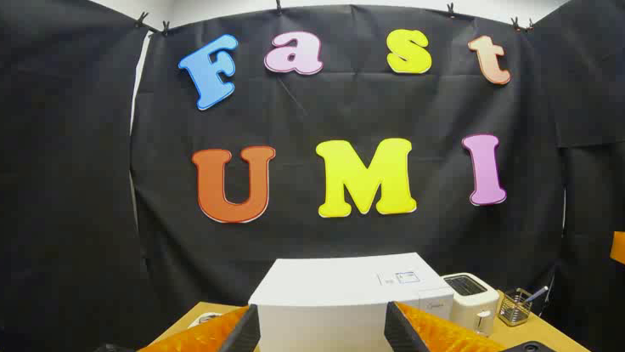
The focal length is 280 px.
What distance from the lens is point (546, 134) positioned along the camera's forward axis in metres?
0.790

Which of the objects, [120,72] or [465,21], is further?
[465,21]

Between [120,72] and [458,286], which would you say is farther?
[120,72]

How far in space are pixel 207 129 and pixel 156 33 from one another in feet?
2.081

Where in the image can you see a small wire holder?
[515, 308]

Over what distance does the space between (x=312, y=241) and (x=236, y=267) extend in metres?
0.288

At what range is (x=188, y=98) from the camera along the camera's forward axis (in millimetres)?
923

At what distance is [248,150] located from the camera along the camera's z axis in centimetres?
90.6

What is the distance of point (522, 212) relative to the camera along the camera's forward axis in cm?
80.7

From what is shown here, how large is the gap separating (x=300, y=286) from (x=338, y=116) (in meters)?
0.640

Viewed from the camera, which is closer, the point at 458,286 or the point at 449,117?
the point at 458,286

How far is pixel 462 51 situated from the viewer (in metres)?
0.891

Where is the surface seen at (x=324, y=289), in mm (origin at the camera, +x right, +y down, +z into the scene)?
(22, 248, 481)

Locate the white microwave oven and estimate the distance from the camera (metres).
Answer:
(340, 311), 0.424 metres

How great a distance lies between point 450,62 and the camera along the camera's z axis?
900 mm

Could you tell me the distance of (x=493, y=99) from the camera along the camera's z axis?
85.6 cm

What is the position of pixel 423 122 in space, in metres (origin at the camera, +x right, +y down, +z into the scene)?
(0.392, -0.219, 0.894)

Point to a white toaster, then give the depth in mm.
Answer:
[473,301], 469 mm

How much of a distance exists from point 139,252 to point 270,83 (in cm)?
85.2

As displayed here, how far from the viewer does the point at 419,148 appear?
887 mm
